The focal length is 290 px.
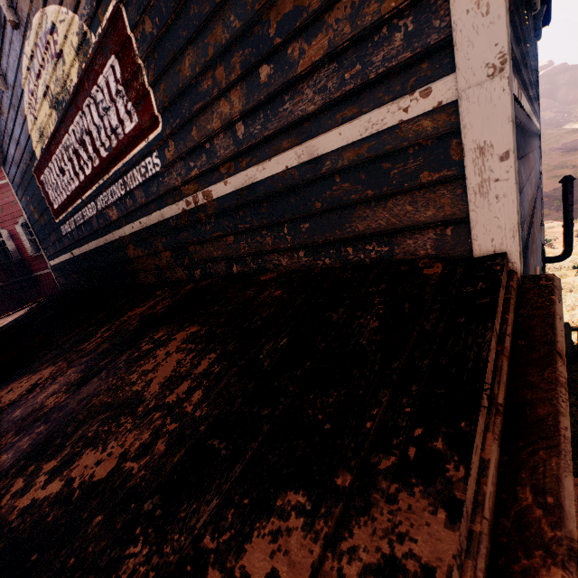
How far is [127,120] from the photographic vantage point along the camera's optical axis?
9.98 feet

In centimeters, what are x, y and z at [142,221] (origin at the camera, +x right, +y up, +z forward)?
(-182, 84, 359)

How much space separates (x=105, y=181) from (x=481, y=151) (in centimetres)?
429

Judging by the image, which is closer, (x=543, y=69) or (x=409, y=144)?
(x=409, y=144)

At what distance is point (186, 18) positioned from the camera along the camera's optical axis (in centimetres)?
209

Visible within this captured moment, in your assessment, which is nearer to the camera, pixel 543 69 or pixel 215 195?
pixel 215 195

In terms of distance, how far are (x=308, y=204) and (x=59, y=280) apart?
8699 millimetres

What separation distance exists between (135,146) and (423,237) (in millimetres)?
3117

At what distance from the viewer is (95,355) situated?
2.48 meters

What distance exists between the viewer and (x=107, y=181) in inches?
151

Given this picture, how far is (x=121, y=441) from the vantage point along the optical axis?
131cm

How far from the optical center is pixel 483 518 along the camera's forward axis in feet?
2.21

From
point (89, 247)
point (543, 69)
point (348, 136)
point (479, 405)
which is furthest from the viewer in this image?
point (543, 69)

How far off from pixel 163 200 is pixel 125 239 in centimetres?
138

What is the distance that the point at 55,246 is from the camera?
6.82 metres

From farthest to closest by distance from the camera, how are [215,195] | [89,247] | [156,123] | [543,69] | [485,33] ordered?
[543,69], [89,247], [156,123], [215,195], [485,33]

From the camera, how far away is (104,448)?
1.32 meters

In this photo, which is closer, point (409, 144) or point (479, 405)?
point (479, 405)

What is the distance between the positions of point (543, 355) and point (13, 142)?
29.0ft

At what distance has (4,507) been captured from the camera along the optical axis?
124 cm

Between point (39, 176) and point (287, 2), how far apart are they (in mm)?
6357

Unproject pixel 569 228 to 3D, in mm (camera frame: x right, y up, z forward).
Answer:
(6087, 1323, 6273)

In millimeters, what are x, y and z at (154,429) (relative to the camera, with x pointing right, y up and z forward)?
(-598, -626, 1288)
